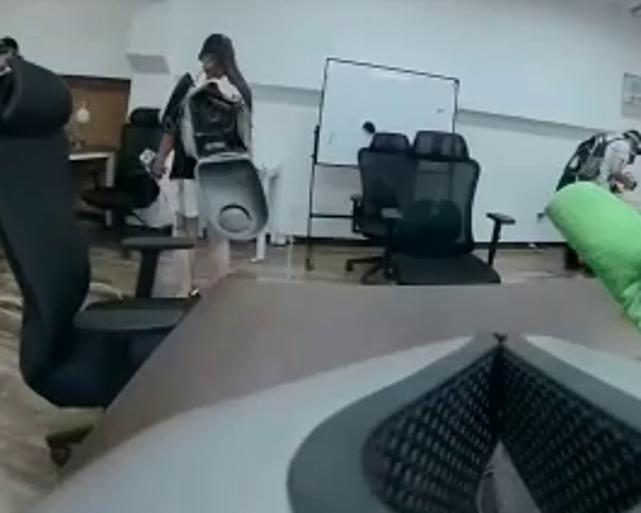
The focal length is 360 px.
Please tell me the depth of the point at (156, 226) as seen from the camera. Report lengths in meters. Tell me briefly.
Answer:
The distance between the lens and the point at (156, 226) is 3.557 meters.
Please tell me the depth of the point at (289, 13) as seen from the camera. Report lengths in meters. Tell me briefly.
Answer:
The distance between the lens and the point at (289, 13) is 3.022 meters.
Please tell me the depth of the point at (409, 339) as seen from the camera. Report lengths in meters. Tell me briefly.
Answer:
The distance between the lens and the point at (409, 339) is 0.542 meters.
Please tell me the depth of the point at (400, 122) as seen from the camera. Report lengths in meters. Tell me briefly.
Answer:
The distance between the lens and the point at (400, 122) is 2.950 meters.
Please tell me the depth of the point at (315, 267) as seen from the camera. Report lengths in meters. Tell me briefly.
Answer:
The distance between the lens and the point at (315, 267) is 3.141 meters.
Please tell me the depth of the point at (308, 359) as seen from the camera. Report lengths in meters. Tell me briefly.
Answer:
The distance between the lens and the point at (308, 359) is 0.509 meters.
